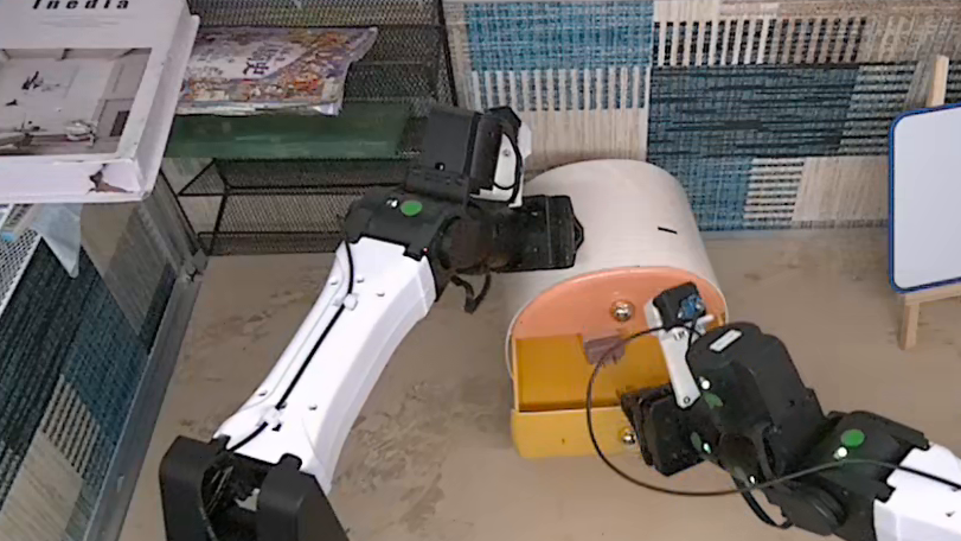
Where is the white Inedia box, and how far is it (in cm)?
(57, 90), 76.4 cm
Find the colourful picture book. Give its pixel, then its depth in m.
(279, 70), 0.856 m
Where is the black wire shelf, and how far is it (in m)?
(245, 183), 1.179 m
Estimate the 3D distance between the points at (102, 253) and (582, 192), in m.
0.59
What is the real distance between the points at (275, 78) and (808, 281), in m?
0.70
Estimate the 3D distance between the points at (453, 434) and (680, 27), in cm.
53.9
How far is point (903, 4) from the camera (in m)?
1.02
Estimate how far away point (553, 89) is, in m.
1.10
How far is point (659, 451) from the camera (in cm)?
72.4
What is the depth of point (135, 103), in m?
0.76
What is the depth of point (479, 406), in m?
1.06
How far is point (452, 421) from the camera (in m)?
1.05
